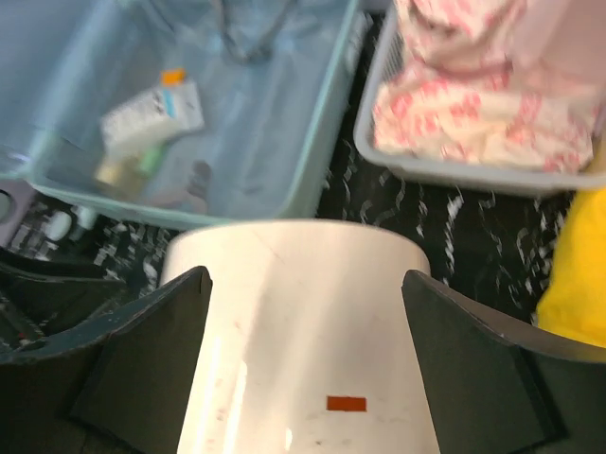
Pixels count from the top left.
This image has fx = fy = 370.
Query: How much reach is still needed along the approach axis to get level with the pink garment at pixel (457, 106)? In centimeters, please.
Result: 26.7 cm
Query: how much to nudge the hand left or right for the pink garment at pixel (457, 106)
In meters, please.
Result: 0.161 m right
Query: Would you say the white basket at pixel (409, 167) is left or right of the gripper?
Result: right
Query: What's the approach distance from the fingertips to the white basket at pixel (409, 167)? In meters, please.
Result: 0.221 m
